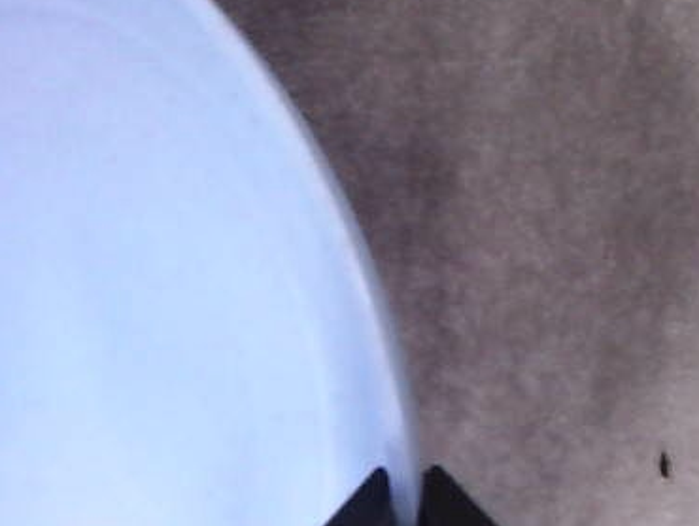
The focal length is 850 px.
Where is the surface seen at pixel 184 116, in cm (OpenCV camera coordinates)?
(-2.7, -2.4, 14.3)

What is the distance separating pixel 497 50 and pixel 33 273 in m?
0.115

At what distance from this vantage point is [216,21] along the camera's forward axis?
0.118 meters

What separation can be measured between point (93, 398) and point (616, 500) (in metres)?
0.114

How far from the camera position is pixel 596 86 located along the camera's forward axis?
0.194 meters

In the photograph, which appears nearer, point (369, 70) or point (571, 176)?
point (571, 176)

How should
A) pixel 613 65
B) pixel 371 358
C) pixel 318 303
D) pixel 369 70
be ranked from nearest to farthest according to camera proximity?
pixel 371 358 < pixel 318 303 < pixel 613 65 < pixel 369 70

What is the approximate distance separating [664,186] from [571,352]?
4.3 centimetres

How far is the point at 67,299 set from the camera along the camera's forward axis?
0.171 metres

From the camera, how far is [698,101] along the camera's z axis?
7.25 inches

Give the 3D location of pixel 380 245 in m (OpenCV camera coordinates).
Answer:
(0.008, -0.005, 0.215)

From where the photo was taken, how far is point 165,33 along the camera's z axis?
13.9 centimetres

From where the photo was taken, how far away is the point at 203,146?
0.143 meters

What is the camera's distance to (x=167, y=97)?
0.472ft

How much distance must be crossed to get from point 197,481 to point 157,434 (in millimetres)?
12

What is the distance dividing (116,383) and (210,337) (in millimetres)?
27

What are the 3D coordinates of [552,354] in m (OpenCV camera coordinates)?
(0.047, 0.021, 0.195)

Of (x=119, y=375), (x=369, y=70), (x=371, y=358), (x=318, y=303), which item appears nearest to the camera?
(x=371, y=358)

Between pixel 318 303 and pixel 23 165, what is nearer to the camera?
pixel 318 303

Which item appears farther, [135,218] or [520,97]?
[520,97]

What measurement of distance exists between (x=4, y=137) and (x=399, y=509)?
0.358 ft

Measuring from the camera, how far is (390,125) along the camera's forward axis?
8.45 inches

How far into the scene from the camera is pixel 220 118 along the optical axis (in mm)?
138
